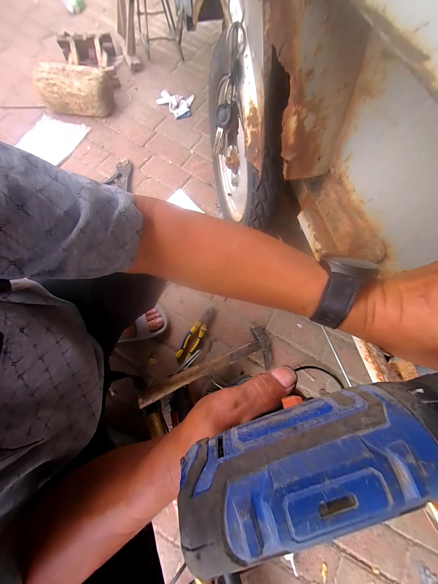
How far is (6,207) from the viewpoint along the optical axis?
12.3cm

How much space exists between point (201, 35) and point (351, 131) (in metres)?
1.41

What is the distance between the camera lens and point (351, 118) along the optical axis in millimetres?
261

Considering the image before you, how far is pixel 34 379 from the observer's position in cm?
19.6

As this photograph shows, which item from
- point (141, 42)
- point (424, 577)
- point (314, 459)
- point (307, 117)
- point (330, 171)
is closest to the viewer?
point (314, 459)

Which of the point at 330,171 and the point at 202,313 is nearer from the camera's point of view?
the point at 330,171

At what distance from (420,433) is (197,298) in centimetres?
58.6

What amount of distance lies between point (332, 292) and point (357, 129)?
25.9cm

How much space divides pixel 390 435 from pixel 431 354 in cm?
9.5

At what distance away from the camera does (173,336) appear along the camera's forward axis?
61.7 cm

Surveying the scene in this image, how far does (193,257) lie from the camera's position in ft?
0.61

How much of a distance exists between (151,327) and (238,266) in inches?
18.86

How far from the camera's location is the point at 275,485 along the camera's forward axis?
81mm

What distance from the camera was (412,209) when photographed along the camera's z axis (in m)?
0.22

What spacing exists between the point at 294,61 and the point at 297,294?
0.884 ft

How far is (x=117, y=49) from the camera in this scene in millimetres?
1043

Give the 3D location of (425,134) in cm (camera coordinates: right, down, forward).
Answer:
(21.2, -16.2, 19.3)

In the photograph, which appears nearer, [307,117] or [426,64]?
[426,64]

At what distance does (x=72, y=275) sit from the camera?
0.559 ft

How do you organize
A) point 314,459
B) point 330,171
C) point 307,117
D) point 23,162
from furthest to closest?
point 330,171 > point 307,117 > point 23,162 > point 314,459

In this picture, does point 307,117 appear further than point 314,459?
Yes

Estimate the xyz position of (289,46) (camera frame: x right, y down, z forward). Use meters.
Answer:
(0.078, -0.271, 0.208)

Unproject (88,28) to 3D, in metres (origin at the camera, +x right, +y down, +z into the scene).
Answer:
(-0.780, -1.578, 1.125)
